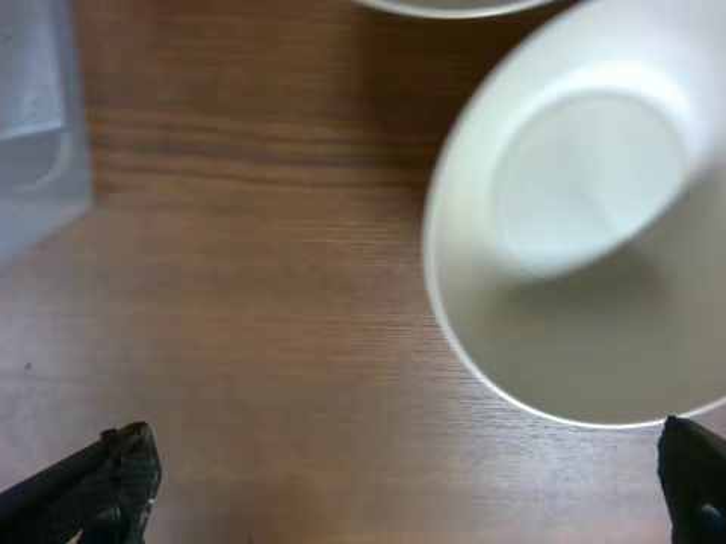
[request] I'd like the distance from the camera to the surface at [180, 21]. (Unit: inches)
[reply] About 8.3 inches
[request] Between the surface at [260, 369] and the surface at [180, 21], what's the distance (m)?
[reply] About 0.171 metres
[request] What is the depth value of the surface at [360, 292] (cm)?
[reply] About 25.3 centimetres
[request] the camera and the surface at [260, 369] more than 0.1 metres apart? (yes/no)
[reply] Yes
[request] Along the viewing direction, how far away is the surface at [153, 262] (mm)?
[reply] About 250 millimetres
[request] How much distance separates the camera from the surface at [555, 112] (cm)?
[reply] About 21.7 centimetres
